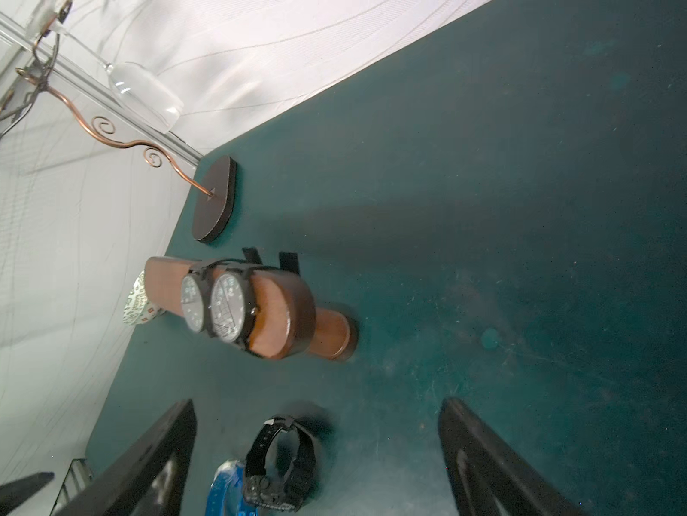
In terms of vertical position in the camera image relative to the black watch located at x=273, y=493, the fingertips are further up.
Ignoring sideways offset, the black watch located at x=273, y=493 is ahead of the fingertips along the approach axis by 2.8 in.
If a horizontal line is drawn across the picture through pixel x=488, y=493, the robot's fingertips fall above it.
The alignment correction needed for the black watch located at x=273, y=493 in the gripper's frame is 1.4 in left and 7.5 in down.
